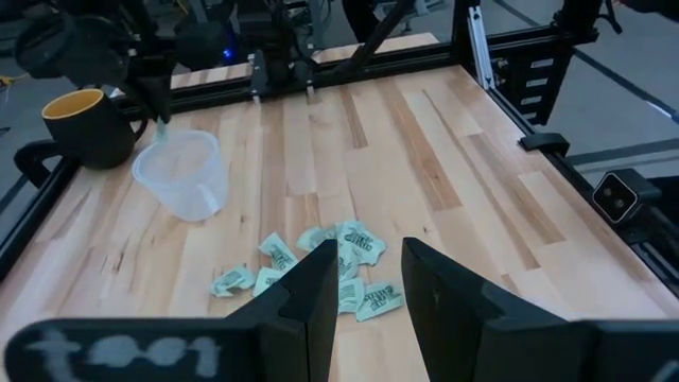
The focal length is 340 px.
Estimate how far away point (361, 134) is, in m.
0.56
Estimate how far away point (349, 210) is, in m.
0.44
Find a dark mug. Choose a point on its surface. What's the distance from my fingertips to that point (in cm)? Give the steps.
Where the fingertips would meet: at (373, 254), depth ≈ 11.0 cm
Dark mug: at (96, 137), depth ≈ 52.1 cm
Forward = object depth − fingertip depth = 52.1 − 11.0 = 41.1 cm
Right of the fingertips ≈ -38.7 cm
Down from the fingertips ≈ -10.6 cm
Total distance = √(forward² + right² + down²) = √(41.1² + (-38.7)² + (-10.6)²) = 57.4 cm
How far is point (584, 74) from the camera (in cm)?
244.6
